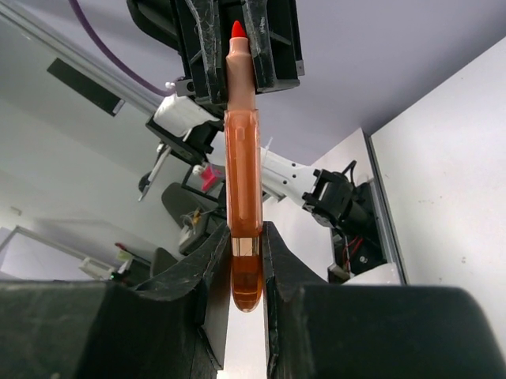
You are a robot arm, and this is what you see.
| true width of the orange marker @ (245, 220) | 12 mm. |
| longest side of the orange marker @ (245, 220) | 112 mm. |
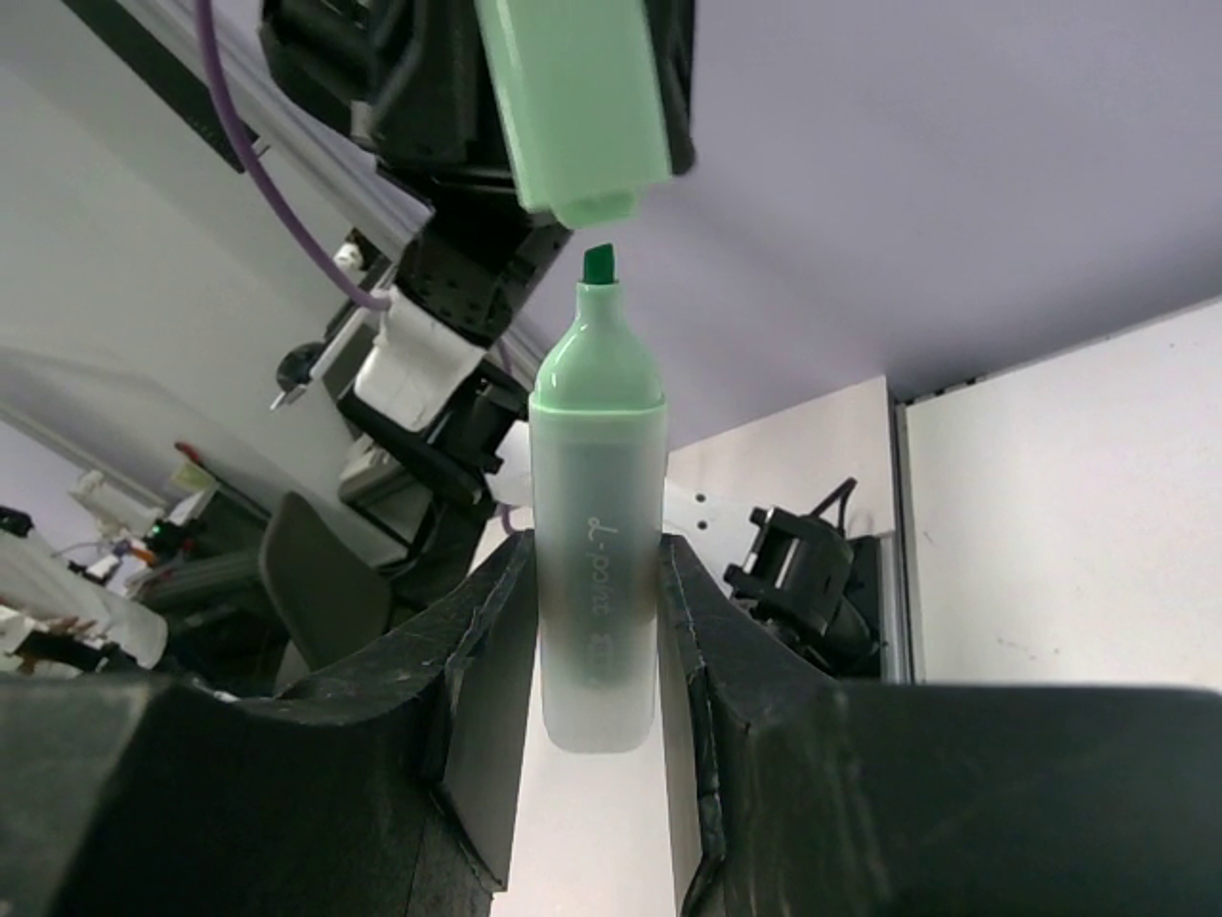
| true width of the stubby green plastic marker @ (596, 400) | 23 mm. |
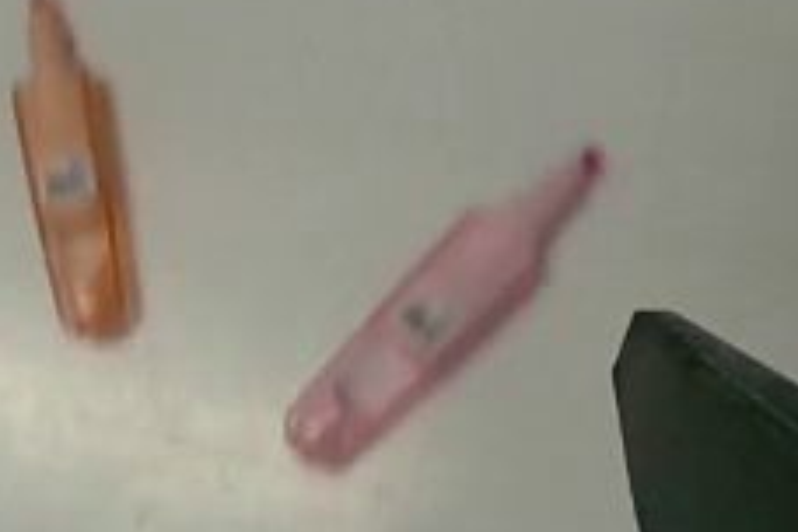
| true width of the pink marker @ (470, 281) | 28 mm. |
